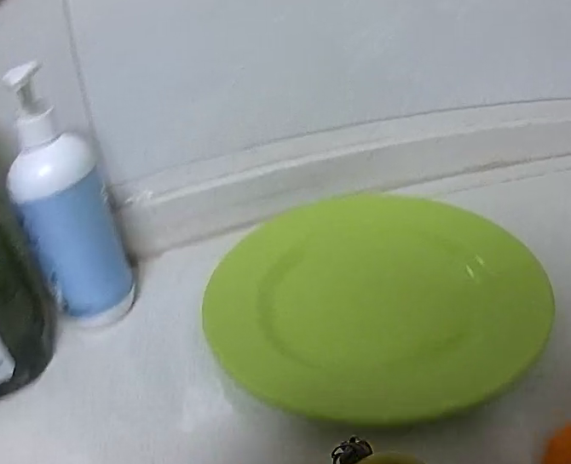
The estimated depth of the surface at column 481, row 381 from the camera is 24.7 centimetres.
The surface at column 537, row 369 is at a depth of 26.7 centimetres.
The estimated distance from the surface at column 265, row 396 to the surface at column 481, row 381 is 11.2 centimetres.
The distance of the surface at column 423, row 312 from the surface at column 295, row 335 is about 8.1 centimetres.
